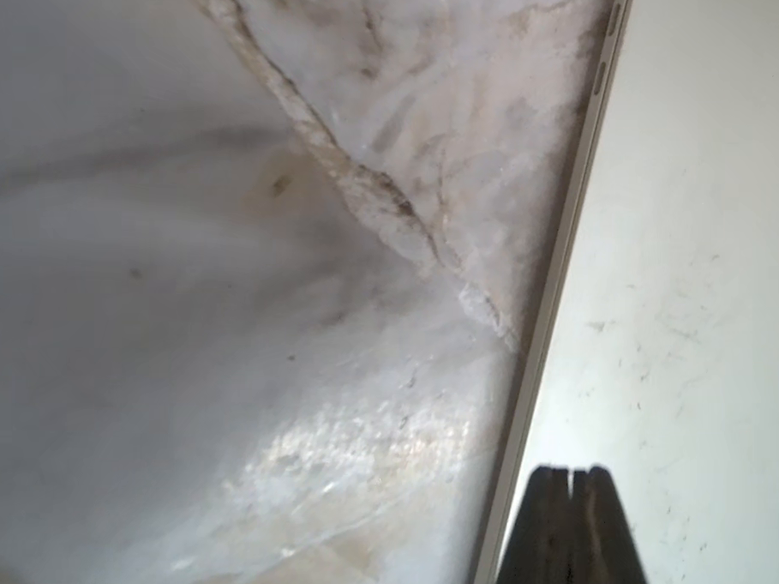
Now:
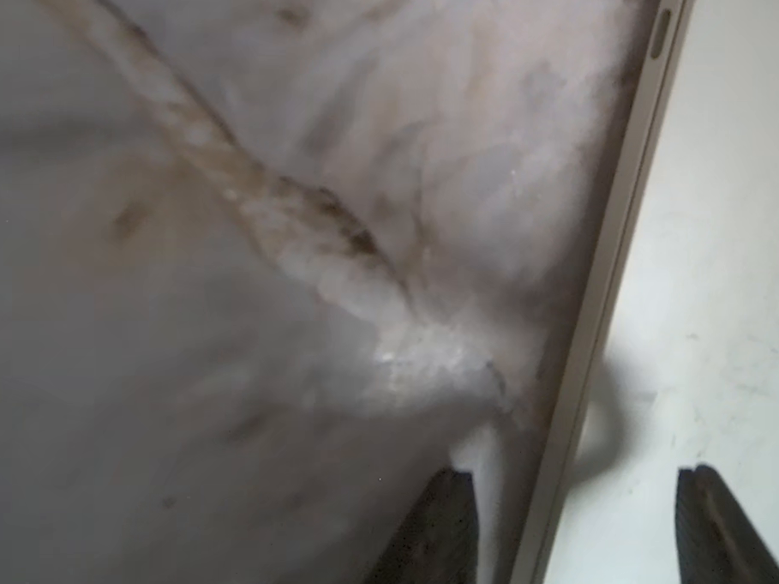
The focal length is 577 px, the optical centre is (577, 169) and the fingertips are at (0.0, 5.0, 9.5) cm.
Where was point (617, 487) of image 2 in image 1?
[576, 390]
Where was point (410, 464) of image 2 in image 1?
[434, 358]
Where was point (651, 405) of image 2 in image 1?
[600, 332]
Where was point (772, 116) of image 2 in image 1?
[689, 133]
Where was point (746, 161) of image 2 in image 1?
[669, 165]
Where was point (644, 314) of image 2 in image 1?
[590, 265]
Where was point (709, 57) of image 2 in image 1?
[636, 95]
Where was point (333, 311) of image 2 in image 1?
[388, 250]
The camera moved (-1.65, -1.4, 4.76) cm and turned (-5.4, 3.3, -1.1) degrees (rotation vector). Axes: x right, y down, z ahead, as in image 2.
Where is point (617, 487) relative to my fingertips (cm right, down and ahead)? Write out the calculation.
In image 1: (576, 390)
Lens distortion: small
Without the rotation = (576, 390) rotated by (5.4, -3.3, 1.1) degrees = (540, 330)
Parallax in y = 330 - 487 = -157 px
Pixels from centre = 330 - 169 = 161 px
Depth = (focal length * move down - pixels from centre * move ahead) / parallax = (577 * (-1.4) - 161 * 4.76) / (-157) = (-807.8 - 766.36) / (-157) = -1574.16 / (-157) = 10.0 cm
Right of the camera ~ 0.7 cm
Down from the camera ~ 5.1 cm
Offset = (right, down, depth) - fingertips = (0.7, 5.1, 10.0) - (0.0, 5.0, 9.5) = (0.7, 0.1, 0.5) cm
Between the fingers? yes
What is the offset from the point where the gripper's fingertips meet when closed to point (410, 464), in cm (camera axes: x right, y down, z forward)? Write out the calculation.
In image 1: (434, 358)
Lens distortion: small
Without the rotation = (434, 358) rotated by (5.4, -3.3, 1.1) degrees = (399, 299)
Parallax in y = 299 - 464 = -165 px
Pixels from centre = 299 - 169 = 130 px
Depth = (focal length * move down - pixels from centre * move ahead) / parallax = (577 * (-1.4) - 130 * 4.76) / (-165) = (-807.8 - 618.8) / (-165) = -1426.6 / (-165) = 8.6 cm
Right of the camera ~ -2.5 cm
Down from the camera ~ 4.1 cm
Offset = (right, down, depth) - fingertips = (-2.5, 4.1, 8.6) - (0.0, 5.0, 9.5) = (-2.5, -0.9, -0.9) cm
Between the fingers? maybe
